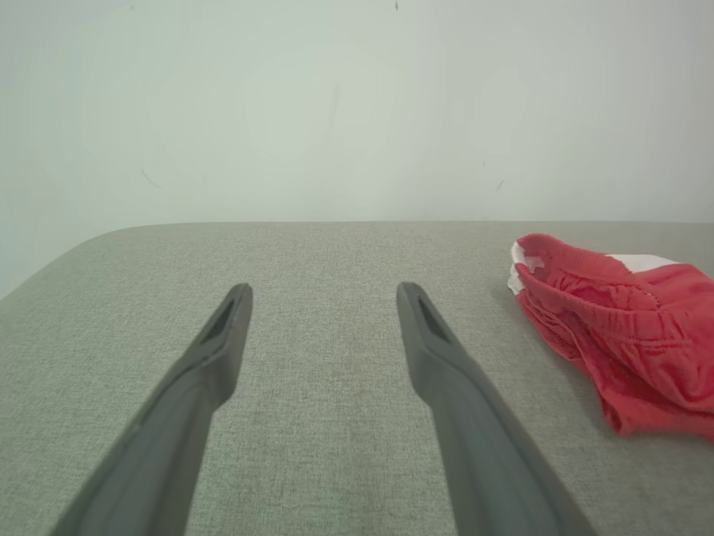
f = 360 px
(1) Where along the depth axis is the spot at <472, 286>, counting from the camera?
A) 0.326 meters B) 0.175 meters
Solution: A
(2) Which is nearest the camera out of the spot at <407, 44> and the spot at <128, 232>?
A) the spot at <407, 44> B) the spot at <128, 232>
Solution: B
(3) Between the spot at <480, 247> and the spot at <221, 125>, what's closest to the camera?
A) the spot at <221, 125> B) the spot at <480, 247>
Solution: B
